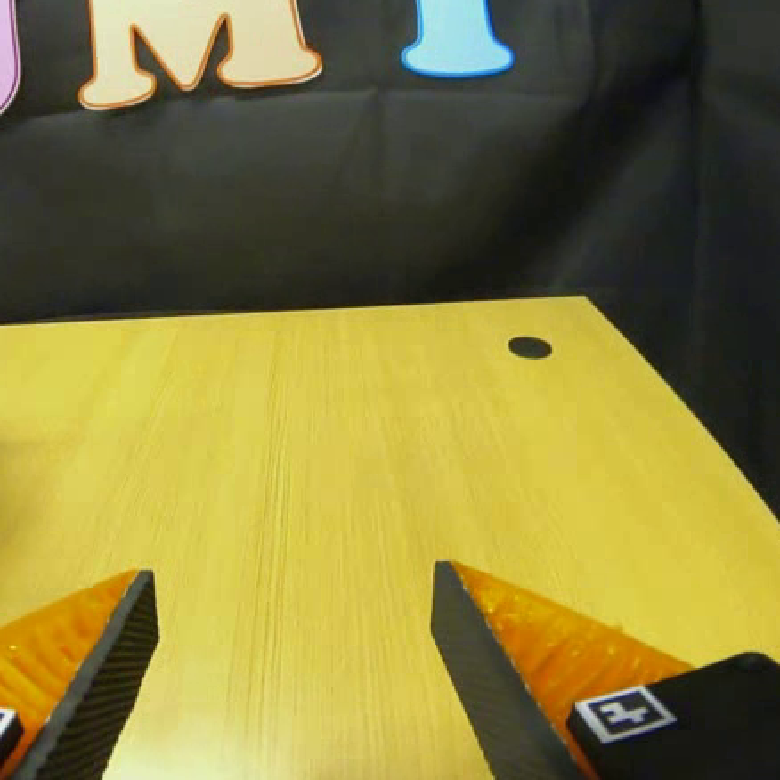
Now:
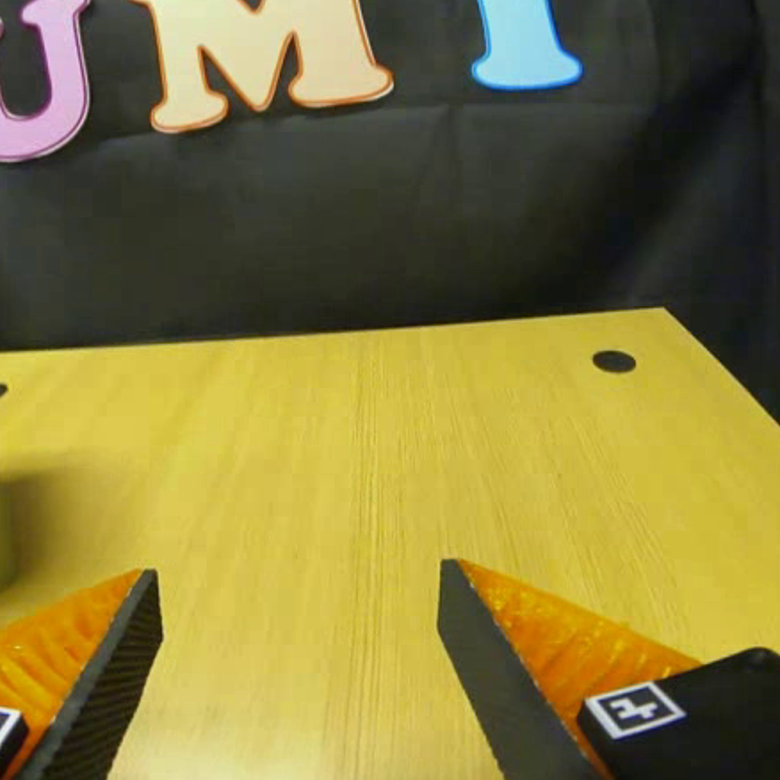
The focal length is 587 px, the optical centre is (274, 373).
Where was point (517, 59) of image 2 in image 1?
[448, 47]
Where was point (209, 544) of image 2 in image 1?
[115, 522]
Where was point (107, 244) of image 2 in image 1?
[29, 222]
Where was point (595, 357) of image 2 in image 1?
[511, 342]
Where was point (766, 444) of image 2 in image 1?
[683, 433]
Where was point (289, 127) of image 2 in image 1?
[216, 107]
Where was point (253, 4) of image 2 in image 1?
out of view
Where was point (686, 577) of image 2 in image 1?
[595, 563]
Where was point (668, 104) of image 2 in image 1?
[602, 97]
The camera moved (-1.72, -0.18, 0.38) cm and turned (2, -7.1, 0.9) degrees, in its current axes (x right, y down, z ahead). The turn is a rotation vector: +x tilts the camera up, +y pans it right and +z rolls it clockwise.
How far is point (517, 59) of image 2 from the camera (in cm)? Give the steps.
Match in image 1: (448, 47)
Lens distortion: too large to triangulate
Depth ~ 65.7 cm
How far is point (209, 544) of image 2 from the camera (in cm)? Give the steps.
Match in image 1: (115, 522)
Lens distortion: too large to triangulate
Depth ~ 45.4 cm
